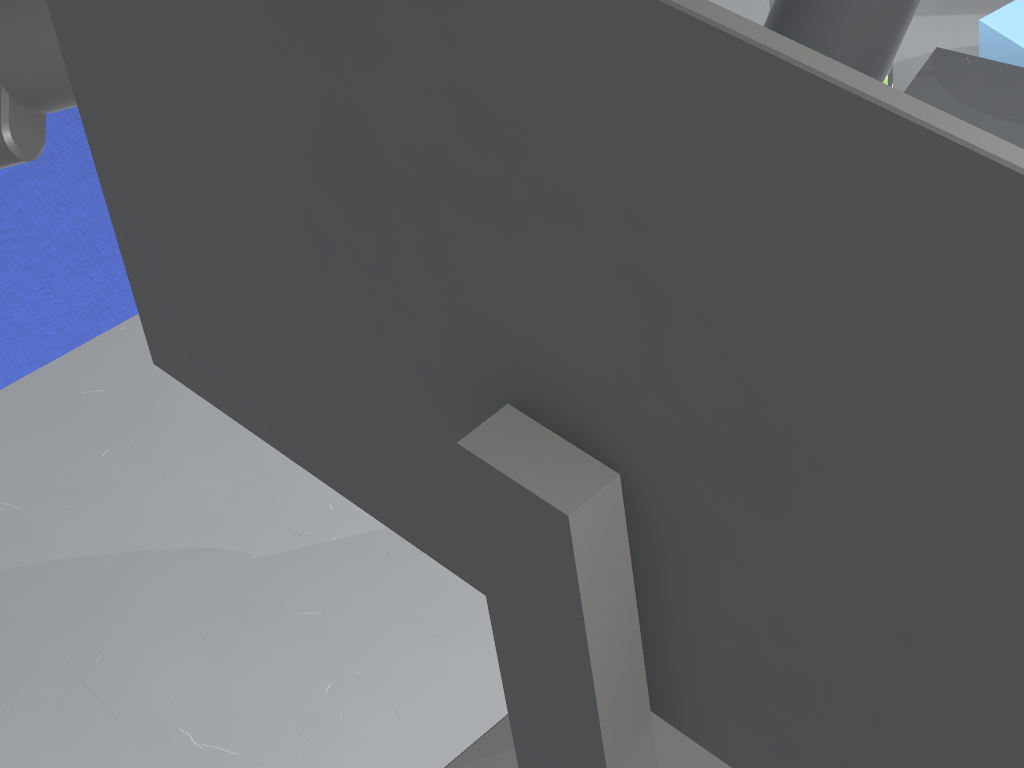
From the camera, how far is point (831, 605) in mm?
827

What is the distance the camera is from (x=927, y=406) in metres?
0.725

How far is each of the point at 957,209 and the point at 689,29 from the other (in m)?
0.094

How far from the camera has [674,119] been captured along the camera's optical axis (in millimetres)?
738

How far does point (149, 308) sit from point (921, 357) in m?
0.480

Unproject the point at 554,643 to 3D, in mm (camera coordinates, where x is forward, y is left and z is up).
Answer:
(933, -15, -94)

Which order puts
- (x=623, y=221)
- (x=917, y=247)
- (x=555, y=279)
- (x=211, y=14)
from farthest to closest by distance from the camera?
(x=211, y=14) → (x=555, y=279) → (x=623, y=221) → (x=917, y=247)

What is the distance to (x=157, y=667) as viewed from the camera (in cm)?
121.5

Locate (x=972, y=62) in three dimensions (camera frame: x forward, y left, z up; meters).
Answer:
(1.403, -0.250, 0.174)

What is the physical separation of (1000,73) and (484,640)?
1.447ft

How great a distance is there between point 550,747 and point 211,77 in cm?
28.4

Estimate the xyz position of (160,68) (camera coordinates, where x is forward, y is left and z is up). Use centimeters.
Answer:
(96.8, 13.2, 11.8)

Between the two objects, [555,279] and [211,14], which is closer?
[555,279]

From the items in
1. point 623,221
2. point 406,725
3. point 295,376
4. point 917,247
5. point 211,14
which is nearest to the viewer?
point 917,247

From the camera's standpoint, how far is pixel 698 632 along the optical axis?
90.5 centimetres

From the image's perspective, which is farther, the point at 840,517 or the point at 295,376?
the point at 295,376

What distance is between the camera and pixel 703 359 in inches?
31.48

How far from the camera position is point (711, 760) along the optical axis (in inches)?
44.27

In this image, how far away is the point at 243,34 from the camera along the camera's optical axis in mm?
903

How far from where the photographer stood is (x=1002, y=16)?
56.18 inches

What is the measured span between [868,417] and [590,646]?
0.199 metres

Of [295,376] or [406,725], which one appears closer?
[295,376]

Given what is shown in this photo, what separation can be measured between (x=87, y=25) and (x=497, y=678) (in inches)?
14.49
